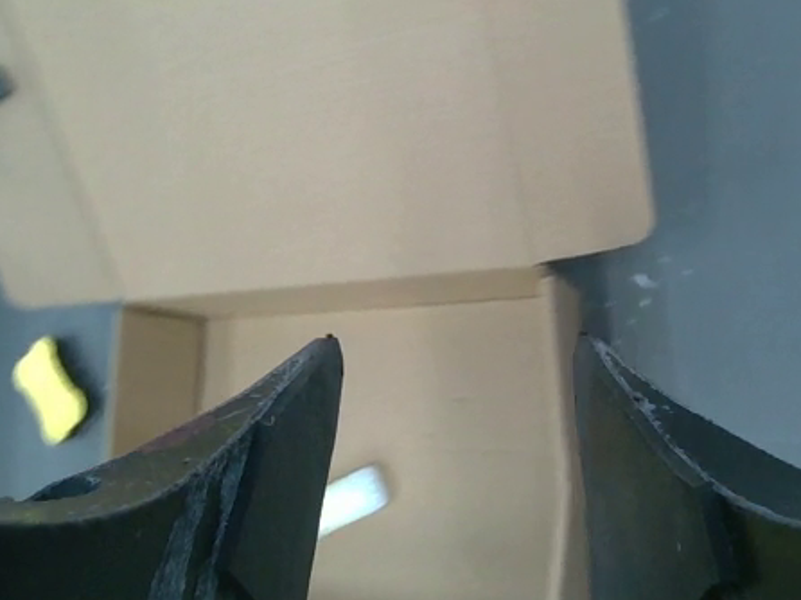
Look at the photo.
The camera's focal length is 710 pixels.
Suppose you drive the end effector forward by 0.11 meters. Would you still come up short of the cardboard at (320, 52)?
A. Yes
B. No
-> A.
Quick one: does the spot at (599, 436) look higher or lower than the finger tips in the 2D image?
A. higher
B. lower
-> B.
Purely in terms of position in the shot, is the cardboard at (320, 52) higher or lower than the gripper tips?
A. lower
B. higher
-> B.
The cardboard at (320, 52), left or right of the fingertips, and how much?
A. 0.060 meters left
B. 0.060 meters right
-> A.
